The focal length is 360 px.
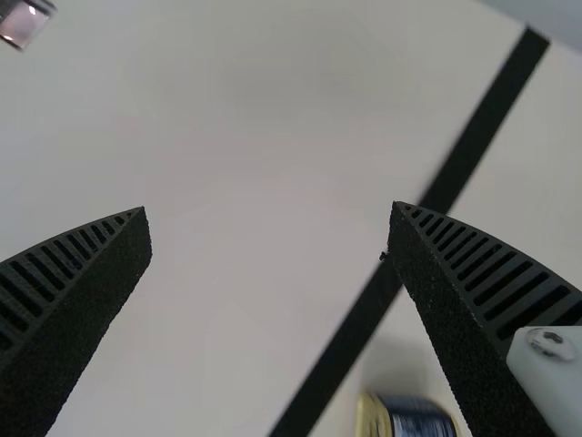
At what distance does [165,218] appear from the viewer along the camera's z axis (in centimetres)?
28.1

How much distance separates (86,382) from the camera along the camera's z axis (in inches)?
10.34

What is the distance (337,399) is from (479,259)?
0.685 feet

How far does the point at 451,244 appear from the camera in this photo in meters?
0.091

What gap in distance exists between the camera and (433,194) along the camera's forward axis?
0.906ft

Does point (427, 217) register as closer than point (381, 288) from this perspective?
Yes

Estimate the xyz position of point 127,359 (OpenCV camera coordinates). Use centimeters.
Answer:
(-12.2, 10.5, 26.4)

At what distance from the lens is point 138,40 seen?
0.308 metres

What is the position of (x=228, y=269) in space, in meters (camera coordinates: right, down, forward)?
(-0.048, 0.039, 0.273)

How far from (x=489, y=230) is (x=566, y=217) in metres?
0.061

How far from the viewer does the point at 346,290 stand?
0.876 feet

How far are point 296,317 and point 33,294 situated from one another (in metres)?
0.207

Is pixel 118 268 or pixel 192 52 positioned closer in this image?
pixel 118 268

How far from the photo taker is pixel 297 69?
0.976ft

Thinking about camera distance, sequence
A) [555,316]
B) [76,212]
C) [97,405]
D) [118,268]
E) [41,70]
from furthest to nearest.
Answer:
[41,70]
[76,212]
[97,405]
[118,268]
[555,316]

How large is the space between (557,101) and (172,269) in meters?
0.334

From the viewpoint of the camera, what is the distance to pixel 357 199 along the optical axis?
278 millimetres

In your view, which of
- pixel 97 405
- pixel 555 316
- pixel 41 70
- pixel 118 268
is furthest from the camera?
pixel 41 70

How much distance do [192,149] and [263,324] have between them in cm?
14.9

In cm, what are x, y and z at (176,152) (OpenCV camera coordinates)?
(-9.3, -5.3, 28.9)

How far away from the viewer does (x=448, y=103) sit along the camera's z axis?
288 mm

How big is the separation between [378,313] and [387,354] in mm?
30

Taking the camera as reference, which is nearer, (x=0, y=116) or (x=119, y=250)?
(x=119, y=250)
